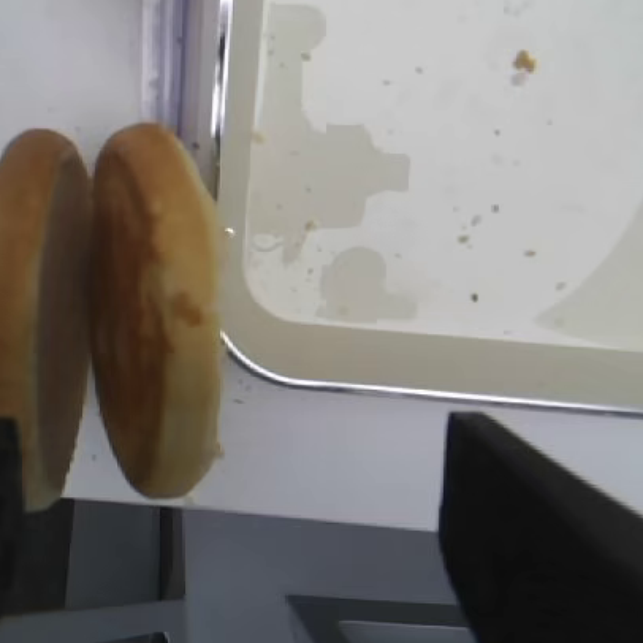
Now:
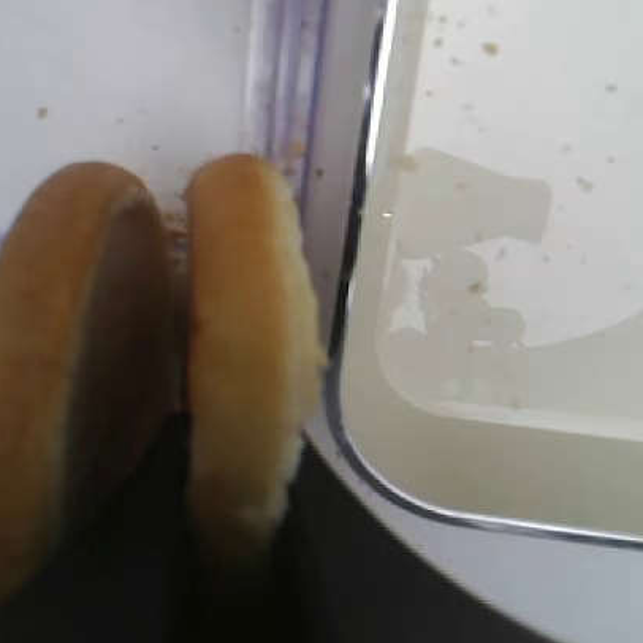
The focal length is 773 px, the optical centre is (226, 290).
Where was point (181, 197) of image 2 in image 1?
[94, 164]
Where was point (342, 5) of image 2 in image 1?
[204, 27]
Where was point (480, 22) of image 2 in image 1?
[297, 38]
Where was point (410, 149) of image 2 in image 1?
[257, 126]
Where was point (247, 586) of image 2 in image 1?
moved
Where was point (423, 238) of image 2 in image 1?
[271, 190]
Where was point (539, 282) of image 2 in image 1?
[352, 220]
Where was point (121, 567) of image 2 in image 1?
on the gripper
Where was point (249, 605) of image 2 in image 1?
moved
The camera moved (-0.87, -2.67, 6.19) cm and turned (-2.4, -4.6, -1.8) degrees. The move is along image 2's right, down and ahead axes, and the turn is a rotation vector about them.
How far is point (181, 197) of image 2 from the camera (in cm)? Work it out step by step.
In image 1: (94, 164)
Lens distortion: small
With the camera's turn undone = (94, 164) rotated by (2.4, 4.6, 1.8) degrees = (161, 129)
Disparity in y = 129 - 197 = -68 px
Pixels from centre = 129 - 290 = -161 px
Depth = (focal length · move down - pixels from centre · move ahead) / disparity = (773 · (-2.67) - (-161) · 6.19) / (-68) = (-2063.91 - (-996.59)) / (-68) = -1067.32 / (-68) = 15.7 cm
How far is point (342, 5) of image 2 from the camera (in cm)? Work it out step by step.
In image 1: (204, 27)
Lens distortion: small
With the camera's turn undone = (204, 27) rotated by (2.4, 4.6, 1.8) degrees = (275, -10)
Disparity in x = 275 - 342 = -67 px
Pixels from centre = 275 - 226 = 49 px
Depth = (focal length · move right - pixels from centre · move ahead) / disparity = (773 · (-0.87) - 49 · 6.19) / (-67) = (-672.51 - 303.31) / (-67) = -975.82 / (-67) = 14.6 cm
